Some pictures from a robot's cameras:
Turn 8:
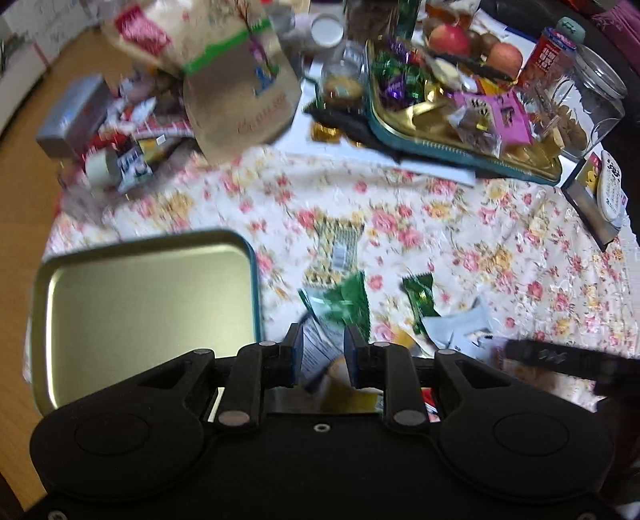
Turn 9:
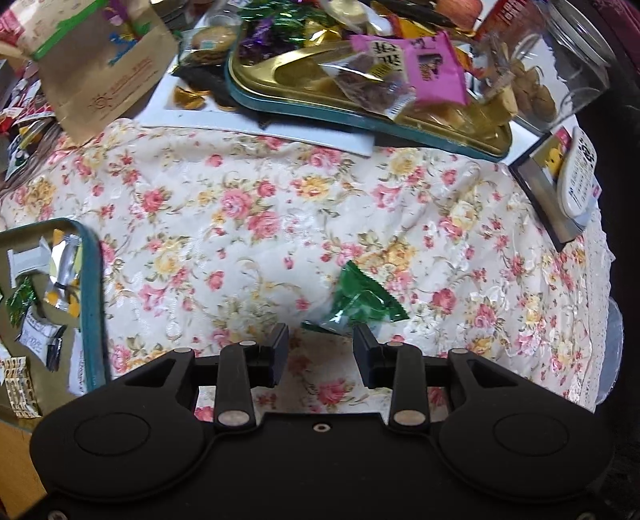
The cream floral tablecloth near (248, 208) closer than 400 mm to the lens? Yes.
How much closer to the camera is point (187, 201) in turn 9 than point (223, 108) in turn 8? 39 mm.
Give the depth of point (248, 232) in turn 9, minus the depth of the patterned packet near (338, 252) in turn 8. -41 mm.
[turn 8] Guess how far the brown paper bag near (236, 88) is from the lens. 264 mm.
